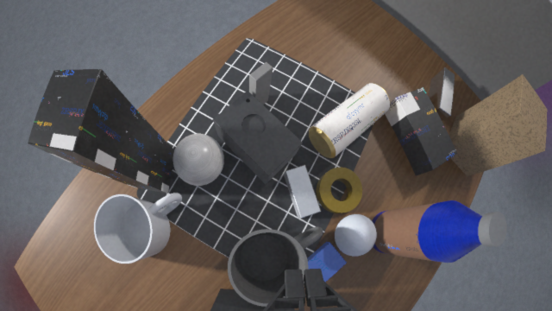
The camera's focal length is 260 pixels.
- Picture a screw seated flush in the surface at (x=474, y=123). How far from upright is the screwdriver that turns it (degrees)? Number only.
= 90
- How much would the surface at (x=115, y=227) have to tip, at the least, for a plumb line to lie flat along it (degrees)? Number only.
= 1
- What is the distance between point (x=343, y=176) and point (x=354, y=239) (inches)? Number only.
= 3.6
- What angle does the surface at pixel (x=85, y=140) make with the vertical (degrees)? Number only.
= 0
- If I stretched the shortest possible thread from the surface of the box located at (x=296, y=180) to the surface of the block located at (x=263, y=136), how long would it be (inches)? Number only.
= 0.3
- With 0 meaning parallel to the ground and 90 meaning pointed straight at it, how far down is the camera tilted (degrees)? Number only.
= 74
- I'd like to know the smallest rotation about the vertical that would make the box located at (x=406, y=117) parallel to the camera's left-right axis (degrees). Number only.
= 66
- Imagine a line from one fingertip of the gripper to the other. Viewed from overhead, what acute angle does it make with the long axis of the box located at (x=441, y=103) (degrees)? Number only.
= 63
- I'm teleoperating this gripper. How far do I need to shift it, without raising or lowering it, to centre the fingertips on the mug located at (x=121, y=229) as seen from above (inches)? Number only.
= 7.0
